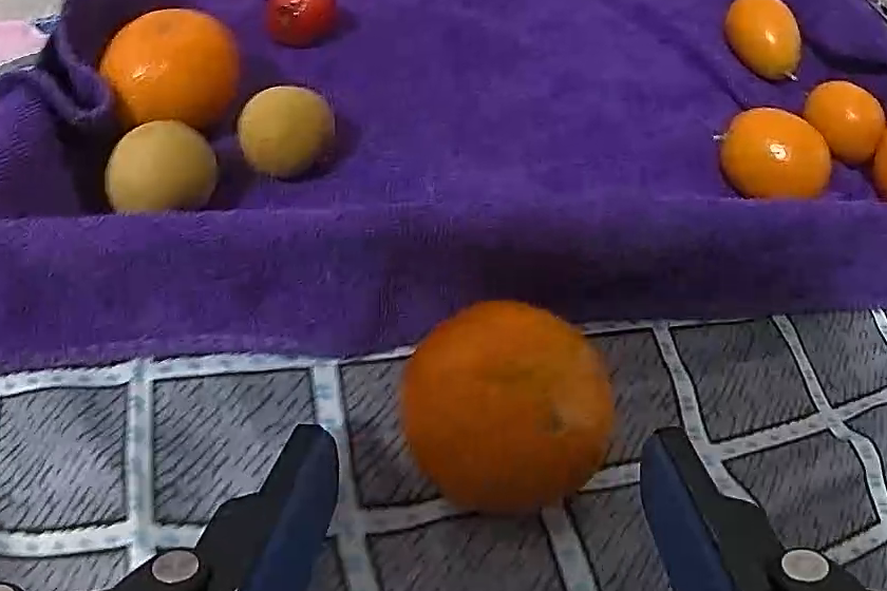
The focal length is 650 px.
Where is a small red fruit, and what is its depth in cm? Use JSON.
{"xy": [301, 12], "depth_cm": 19.5}
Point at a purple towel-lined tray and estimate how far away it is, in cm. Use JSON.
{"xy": [459, 270], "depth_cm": 13.2}
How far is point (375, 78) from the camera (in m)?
0.20
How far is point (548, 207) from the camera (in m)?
0.13
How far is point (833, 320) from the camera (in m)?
0.18
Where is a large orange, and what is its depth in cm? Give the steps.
Location: (509, 404)
Edge pixels: (398, 407), (615, 407)
Span in the image = 615 - 398 = 217 px
Actual span ~ 4.0 cm
Depth = focal length * actual span / span in the image = 650 * 4.0 / 217 = 12.0 cm
